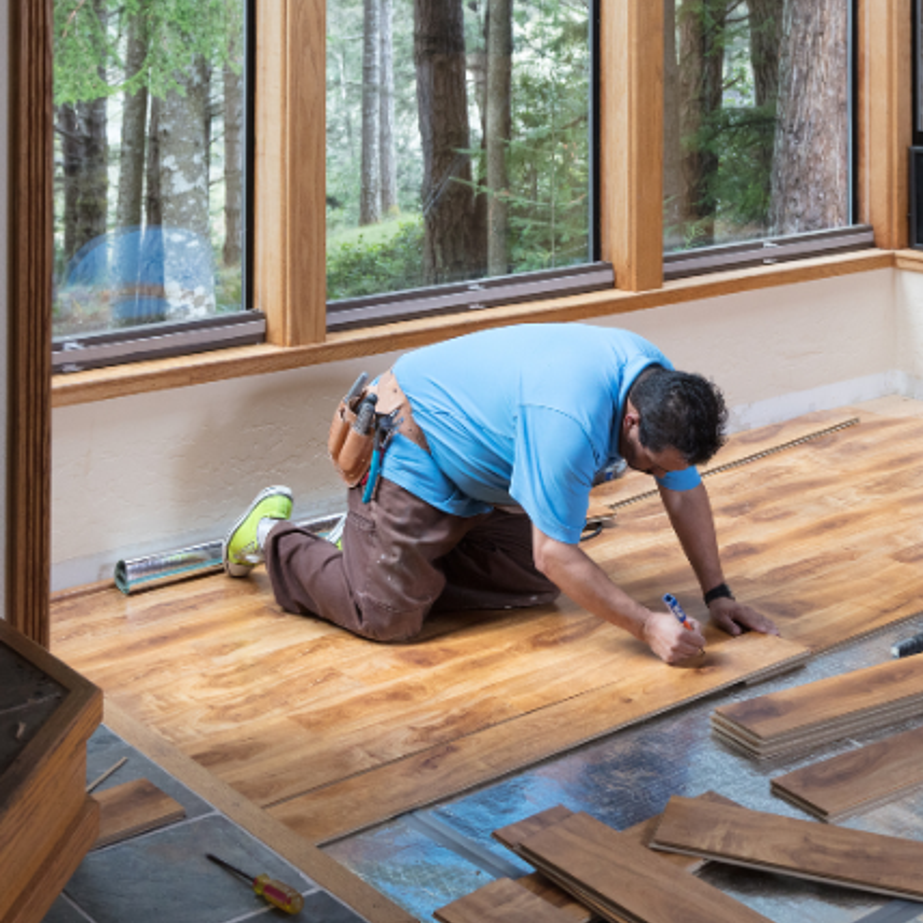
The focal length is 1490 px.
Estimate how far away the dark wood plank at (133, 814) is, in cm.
290.2
